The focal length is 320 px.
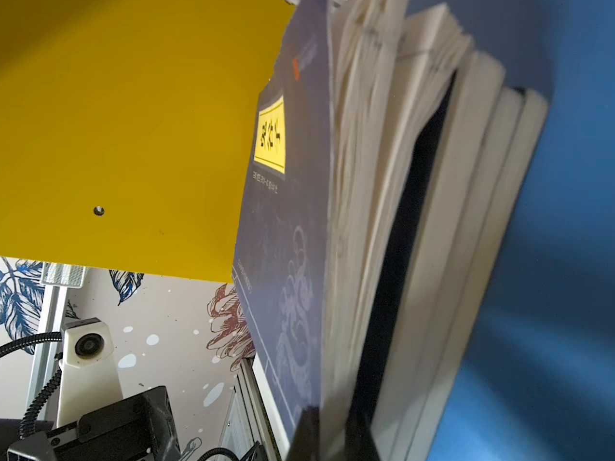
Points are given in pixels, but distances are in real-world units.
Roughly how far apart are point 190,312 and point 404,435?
26.49 inches

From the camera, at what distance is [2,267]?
581mm

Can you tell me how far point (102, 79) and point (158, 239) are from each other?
0.098 metres

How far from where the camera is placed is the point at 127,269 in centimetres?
23.6

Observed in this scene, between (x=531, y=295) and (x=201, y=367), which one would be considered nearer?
(x=531, y=295)

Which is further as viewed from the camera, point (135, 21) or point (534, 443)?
point (135, 21)

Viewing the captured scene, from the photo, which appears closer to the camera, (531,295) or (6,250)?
(531,295)

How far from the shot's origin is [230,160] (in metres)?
0.243

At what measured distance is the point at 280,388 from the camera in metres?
0.122

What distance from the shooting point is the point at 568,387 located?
7.7 cm

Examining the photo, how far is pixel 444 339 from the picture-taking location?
99mm

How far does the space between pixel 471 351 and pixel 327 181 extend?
0.073 metres

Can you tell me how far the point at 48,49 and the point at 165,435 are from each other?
0.270 meters

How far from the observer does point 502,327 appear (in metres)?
0.094

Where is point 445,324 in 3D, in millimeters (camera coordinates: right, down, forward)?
(43, 27, 97)

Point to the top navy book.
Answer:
[287, 231]

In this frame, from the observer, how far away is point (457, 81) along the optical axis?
7.8cm

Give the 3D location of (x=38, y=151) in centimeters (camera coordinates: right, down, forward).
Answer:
(-15.6, -4.3, 20.4)
